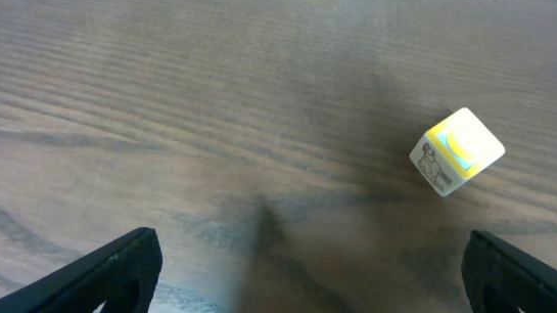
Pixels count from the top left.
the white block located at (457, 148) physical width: 4.1 cm
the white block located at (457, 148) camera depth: 16.3 cm
